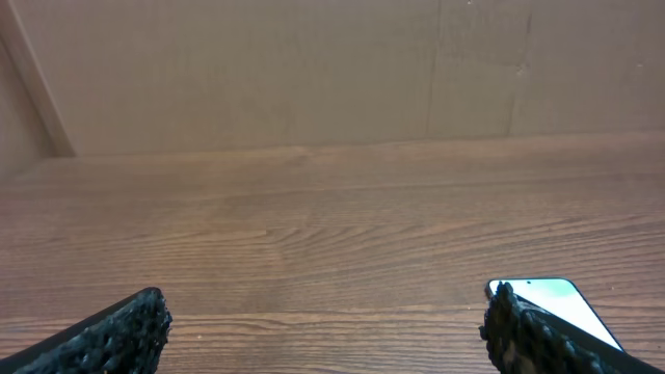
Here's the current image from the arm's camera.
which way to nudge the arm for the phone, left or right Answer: Relative to the end effector, the phone falls on the right.
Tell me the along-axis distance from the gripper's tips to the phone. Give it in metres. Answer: The gripper's remaining advance to be level with the phone is 0.149 metres.
